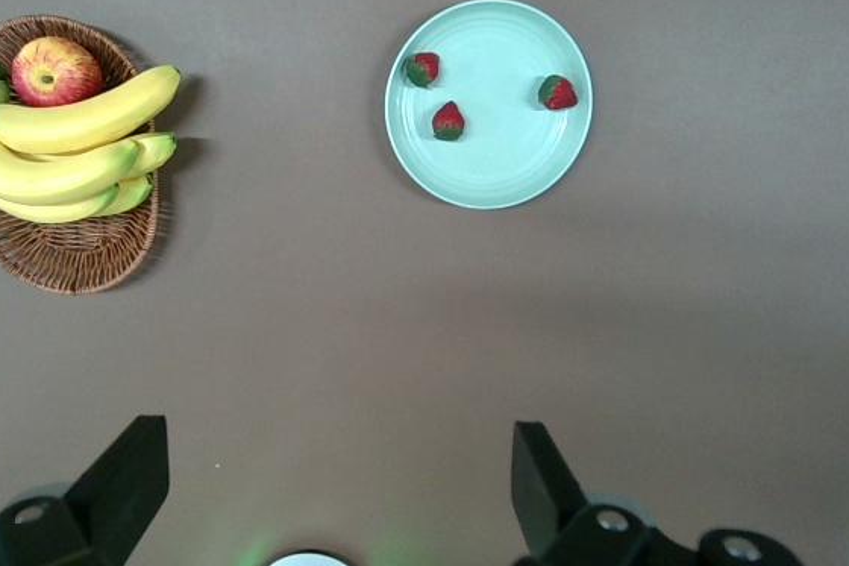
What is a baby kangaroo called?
A joey
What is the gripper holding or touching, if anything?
The gripper isn't holding or touching anything.
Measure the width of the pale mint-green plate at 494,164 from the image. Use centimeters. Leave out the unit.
19.9
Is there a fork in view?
No, there is no fork in view.
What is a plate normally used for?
Serving or holding food
